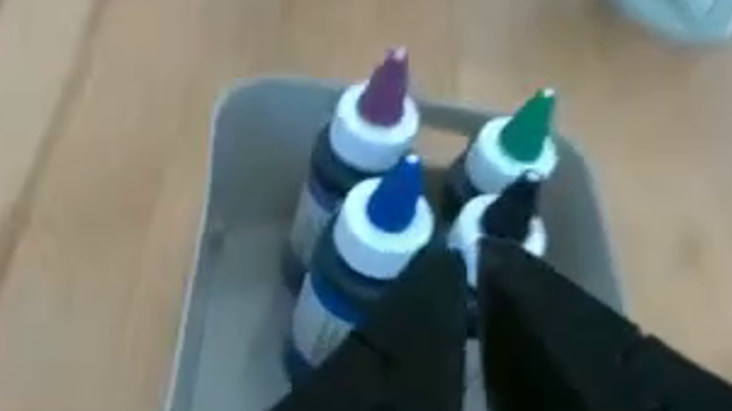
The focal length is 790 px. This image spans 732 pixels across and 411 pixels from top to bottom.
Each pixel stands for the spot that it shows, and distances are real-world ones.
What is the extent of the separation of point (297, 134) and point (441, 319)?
0.220 m

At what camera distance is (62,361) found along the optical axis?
0.288m

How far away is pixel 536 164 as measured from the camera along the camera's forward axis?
0.850ft

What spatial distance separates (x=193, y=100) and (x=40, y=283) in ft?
0.375

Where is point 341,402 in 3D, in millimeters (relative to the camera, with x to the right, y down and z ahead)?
(-2, 15, 64)

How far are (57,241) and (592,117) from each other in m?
0.282

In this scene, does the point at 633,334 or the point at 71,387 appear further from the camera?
the point at 71,387

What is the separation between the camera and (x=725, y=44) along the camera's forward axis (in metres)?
0.513

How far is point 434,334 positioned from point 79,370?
0.240m

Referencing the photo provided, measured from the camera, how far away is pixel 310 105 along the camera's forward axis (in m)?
0.286

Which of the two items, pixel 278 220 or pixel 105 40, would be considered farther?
pixel 105 40

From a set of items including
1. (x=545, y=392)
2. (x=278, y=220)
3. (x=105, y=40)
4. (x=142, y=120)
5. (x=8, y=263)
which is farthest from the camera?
(x=105, y=40)

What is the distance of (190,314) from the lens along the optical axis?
9.96 inches

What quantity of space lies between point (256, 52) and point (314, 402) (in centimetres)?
35.9

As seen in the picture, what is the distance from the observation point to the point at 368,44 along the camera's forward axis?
43.1 cm

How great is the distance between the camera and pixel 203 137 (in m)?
0.364

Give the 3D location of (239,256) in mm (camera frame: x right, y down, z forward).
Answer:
(-51, 20, 326)

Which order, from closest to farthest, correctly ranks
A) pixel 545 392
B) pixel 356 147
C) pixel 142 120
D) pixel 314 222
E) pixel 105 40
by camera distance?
1. pixel 545 392
2. pixel 356 147
3. pixel 314 222
4. pixel 142 120
5. pixel 105 40

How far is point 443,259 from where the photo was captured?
0.323 feet

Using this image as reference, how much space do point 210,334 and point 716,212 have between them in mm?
269

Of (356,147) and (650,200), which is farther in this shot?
(650,200)

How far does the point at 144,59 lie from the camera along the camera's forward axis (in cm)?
38.5

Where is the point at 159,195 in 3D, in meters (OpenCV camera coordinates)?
(-0.087, -0.005, 0.339)
